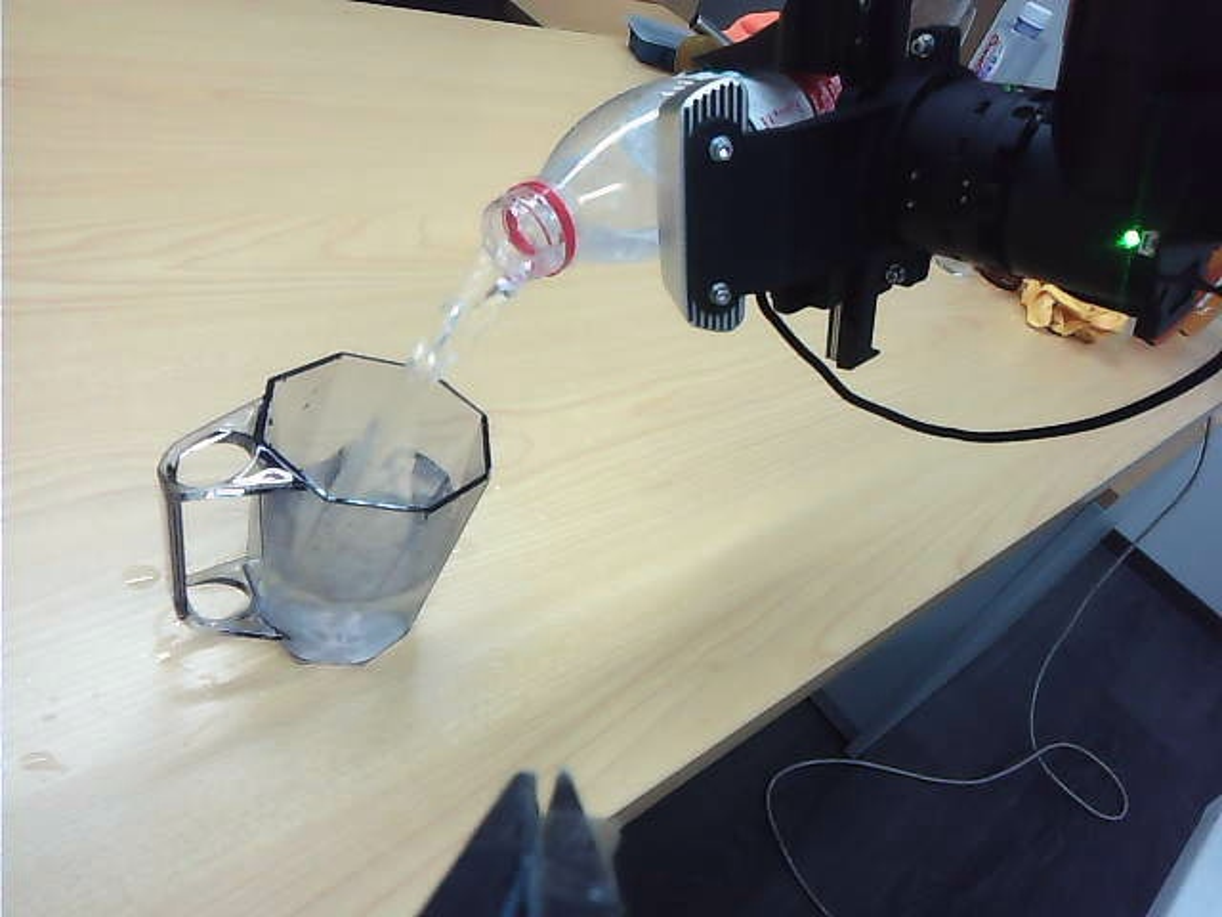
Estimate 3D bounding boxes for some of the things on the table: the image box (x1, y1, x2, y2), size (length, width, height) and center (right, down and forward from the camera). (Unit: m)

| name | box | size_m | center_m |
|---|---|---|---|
| transparent gray pitcher | [158, 353, 491, 663] | [0.100, 0.074, 0.103] | [-0.110, 0.023, 0.331] |

